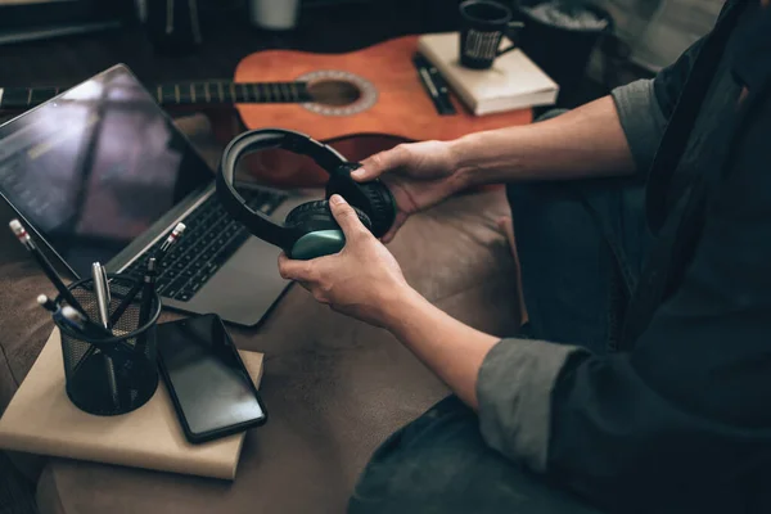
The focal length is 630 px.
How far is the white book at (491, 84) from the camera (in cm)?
133.4
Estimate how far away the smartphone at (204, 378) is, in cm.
72.4
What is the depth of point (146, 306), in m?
0.644
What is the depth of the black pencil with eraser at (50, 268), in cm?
57.6
